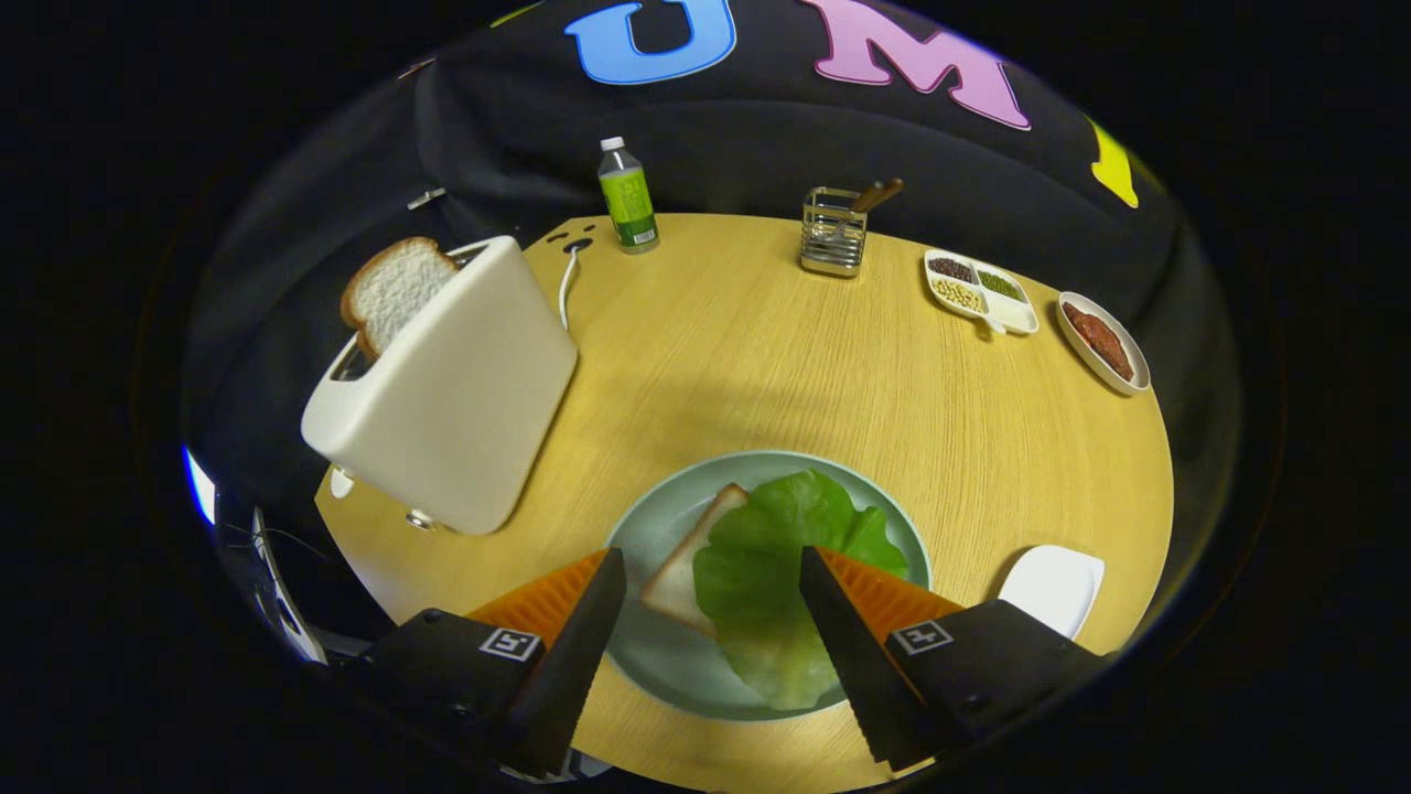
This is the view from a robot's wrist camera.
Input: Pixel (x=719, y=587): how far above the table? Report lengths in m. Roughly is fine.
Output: Approx. 0.04m
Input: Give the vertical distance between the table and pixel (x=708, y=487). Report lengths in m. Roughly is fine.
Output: Approx. 0.03m
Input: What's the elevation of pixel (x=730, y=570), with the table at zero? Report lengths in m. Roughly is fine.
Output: Approx. 0.05m
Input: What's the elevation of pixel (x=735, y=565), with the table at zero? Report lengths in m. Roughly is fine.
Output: Approx. 0.05m
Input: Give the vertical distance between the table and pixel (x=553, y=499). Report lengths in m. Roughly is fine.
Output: Approx. 0.00m
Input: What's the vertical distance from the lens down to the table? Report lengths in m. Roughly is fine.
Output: Approx. 0.24m
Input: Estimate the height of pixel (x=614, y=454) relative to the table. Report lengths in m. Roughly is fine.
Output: Approx. 0.00m
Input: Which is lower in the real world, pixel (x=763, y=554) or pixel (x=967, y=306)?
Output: Pixel (x=967, y=306)
